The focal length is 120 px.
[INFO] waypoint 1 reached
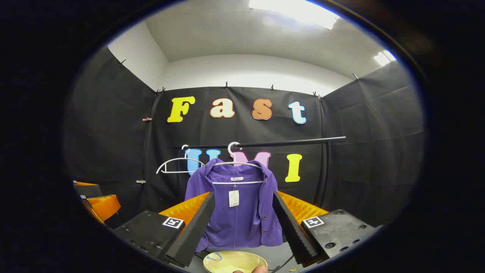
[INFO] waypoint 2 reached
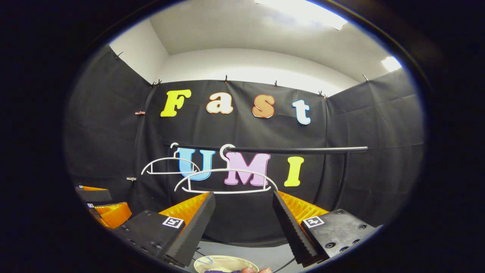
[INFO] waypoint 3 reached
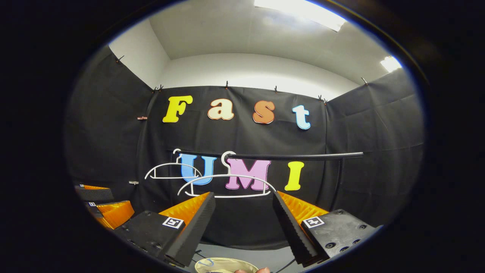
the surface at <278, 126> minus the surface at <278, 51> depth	-47.3 cm
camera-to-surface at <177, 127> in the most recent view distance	95.0 cm
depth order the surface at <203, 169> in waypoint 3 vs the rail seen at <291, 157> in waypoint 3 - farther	the surface at <203, 169> in waypoint 3
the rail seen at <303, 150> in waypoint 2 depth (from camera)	27.9 cm
